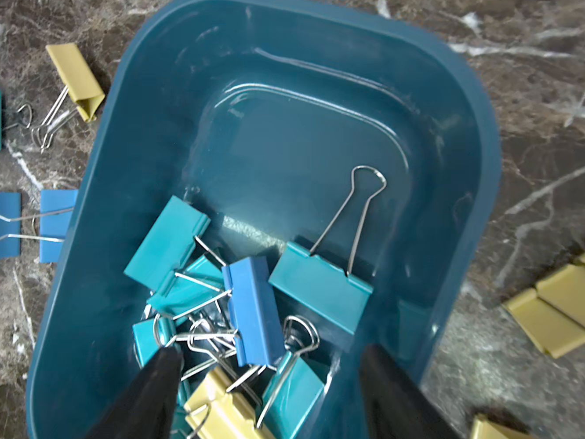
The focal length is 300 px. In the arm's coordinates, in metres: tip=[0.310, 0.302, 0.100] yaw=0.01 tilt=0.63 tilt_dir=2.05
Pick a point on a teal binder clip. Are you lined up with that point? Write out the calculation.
Teal binder clip: at (325, 287)
Spot straight below the gripper: (305, 309)
Offset right in the image ≈ 0.010 m
Offset up in the image ≈ 0.011 m
Image right, in the arm's axes = (cos(yaw), sin(yaw)) = (cos(0.01), sin(0.01)) = (1.000, 0.010)
Image up, in the arm's axes = (-sin(yaw), cos(yaw)) = (-0.010, 1.000)
Move = offset right × image right + offset up × image up = 0.010 × (1.000, 0.010) + 0.011 × (-0.010, 1.000) = (0.010, 0.011) m
Target = tip + move = (0.310, 0.302) + (0.010, 0.011) = (0.320, 0.313) m
Length of the move = √(0.010² + 0.011²) = 0.015 m
Lined up (within 0.02 m)? 0.015 < 0.02, so yes
